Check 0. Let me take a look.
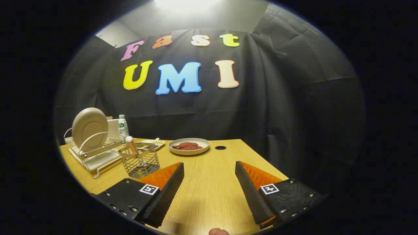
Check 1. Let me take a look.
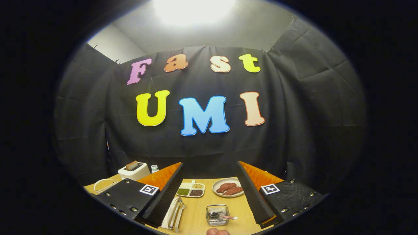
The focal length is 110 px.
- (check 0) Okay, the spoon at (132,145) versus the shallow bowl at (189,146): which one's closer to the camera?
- the spoon
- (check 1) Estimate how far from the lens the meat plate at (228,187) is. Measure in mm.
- 479 millimeters
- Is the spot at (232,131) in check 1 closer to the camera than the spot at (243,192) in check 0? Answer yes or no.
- no
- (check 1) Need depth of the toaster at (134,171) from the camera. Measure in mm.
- 404 millimeters
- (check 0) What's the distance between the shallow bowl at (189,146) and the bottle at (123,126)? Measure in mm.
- 406 millimeters
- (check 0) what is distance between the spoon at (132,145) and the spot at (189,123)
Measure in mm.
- 583 millimeters
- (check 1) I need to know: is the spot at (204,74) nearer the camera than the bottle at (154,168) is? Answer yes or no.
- no
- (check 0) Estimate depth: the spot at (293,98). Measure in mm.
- 528 millimeters
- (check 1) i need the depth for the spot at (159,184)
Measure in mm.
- 80 millimeters
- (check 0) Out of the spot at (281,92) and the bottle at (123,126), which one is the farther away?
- the spot at (281,92)
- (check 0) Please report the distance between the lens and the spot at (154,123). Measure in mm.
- 713 millimeters
